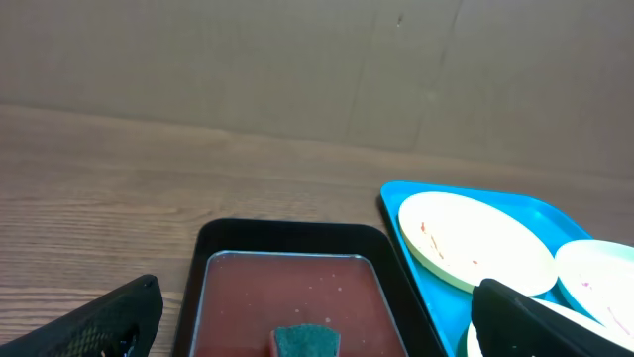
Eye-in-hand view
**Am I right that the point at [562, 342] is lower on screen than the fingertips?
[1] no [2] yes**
[2]

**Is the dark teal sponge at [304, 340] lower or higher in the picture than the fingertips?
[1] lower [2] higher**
[1]

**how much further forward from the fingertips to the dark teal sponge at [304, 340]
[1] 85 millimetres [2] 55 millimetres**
[1]

